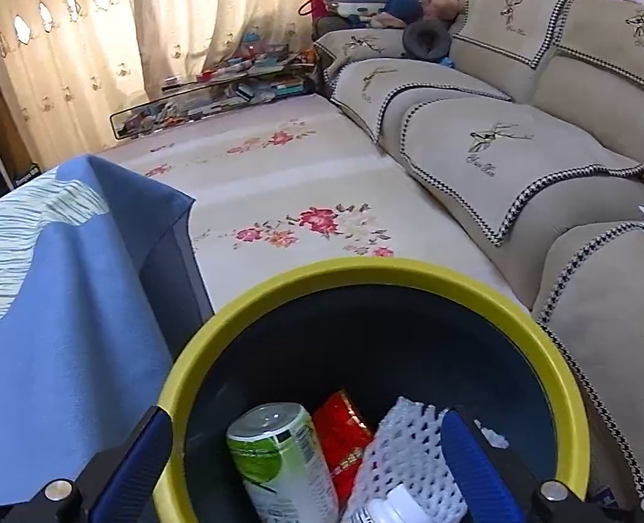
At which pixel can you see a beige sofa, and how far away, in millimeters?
(559, 165), 743 millimeters

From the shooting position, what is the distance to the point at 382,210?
1152 millimetres

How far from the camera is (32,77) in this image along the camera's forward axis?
183.9 centimetres

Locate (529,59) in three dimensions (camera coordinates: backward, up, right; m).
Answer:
(-1.213, 0.824, 0.817)

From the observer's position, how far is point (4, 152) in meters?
1.817

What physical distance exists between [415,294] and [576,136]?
1.009 metres

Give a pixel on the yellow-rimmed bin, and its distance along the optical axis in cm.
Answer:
(372, 276), 25.5 cm

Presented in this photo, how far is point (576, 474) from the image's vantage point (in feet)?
0.444

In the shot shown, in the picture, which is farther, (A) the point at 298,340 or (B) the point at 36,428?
(A) the point at 298,340

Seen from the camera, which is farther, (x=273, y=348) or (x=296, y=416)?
(x=273, y=348)

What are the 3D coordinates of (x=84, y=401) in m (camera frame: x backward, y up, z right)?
(-0.146, -0.062, -0.111)

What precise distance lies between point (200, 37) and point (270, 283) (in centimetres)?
258.9

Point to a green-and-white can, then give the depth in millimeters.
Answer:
(283, 472), 207 millimeters

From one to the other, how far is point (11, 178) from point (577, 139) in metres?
2.925

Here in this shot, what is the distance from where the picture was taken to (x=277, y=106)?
6.806 feet

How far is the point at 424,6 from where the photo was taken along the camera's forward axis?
66.36 inches

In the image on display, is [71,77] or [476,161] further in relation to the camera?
[71,77]

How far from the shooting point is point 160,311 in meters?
0.418

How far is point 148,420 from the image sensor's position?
0.306ft

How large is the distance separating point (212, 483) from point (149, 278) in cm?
26.6

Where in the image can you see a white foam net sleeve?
[403, 458]
